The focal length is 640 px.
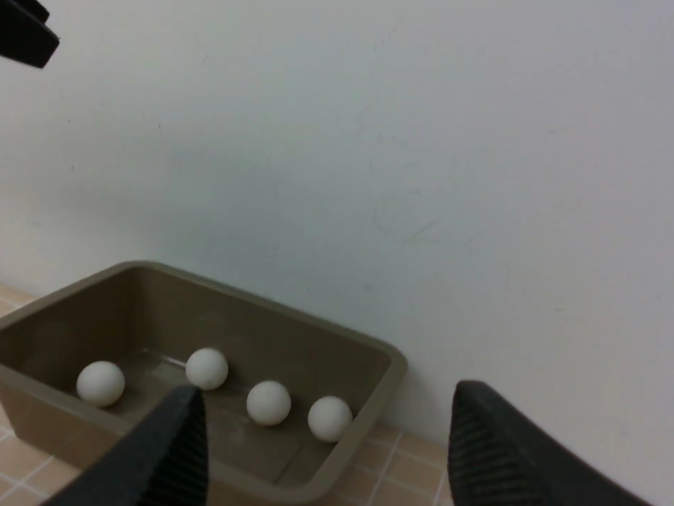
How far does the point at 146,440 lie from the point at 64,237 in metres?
0.669

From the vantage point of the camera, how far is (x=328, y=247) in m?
0.588

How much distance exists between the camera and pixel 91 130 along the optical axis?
64.0cm

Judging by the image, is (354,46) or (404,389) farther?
(404,389)

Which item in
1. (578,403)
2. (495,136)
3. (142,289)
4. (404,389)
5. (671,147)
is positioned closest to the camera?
(671,147)

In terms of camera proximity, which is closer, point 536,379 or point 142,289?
point 536,379

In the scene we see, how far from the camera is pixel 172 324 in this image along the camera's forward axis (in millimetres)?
650

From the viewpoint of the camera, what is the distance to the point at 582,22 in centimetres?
46.0

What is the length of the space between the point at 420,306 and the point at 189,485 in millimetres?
483

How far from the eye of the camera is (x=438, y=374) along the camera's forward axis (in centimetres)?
58.9

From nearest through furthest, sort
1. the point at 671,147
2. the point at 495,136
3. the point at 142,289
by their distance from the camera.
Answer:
the point at 671,147 → the point at 495,136 → the point at 142,289

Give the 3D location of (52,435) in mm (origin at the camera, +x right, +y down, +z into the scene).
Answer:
(-221, 142, 485)

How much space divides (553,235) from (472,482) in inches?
17.22

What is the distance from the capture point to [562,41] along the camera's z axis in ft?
1.536

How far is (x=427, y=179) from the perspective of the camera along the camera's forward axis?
1.755ft

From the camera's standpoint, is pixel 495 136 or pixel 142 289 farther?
pixel 142 289

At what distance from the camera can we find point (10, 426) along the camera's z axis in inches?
20.94

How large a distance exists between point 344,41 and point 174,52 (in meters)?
0.164

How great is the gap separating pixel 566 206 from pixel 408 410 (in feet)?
0.797

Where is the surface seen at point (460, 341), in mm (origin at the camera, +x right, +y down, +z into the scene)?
(109, 79, 571)

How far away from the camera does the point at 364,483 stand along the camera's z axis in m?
0.545

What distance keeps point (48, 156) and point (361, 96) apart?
1.173 ft

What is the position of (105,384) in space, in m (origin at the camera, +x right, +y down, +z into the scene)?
(-0.207, 0.118, 0.561)
